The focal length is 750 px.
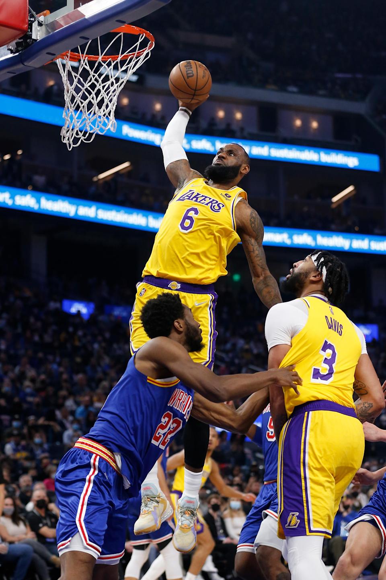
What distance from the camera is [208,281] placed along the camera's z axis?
546 centimetres

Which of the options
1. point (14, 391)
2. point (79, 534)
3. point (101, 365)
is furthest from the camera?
point (101, 365)

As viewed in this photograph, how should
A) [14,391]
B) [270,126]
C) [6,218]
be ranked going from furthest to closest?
[270,126] → [6,218] → [14,391]

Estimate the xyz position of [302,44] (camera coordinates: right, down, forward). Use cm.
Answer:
(517, -1155, 3538)

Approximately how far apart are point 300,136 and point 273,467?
2843 cm

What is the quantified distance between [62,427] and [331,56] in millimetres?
25350

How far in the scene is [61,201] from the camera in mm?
24125

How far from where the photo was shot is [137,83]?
2920 centimetres

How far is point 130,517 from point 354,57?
97.4 ft

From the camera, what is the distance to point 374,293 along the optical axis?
32.9 metres

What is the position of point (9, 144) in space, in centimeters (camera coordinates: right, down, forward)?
(-677, -536, 2775)

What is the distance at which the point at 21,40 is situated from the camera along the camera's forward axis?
5875mm

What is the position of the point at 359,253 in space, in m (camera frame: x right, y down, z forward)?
(6.49, -1.42, 29.20)

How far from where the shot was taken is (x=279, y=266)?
32.1m

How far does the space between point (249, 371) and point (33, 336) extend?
686 cm

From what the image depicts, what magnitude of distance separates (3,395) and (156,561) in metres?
10.3

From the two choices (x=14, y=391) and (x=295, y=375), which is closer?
(x=295, y=375)

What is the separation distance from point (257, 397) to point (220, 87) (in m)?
27.7

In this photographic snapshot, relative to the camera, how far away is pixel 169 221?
5547mm

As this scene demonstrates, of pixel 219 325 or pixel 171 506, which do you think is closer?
pixel 171 506

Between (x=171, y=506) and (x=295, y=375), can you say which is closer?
(x=295, y=375)

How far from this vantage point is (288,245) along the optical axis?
91.6 feet

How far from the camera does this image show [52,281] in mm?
26469
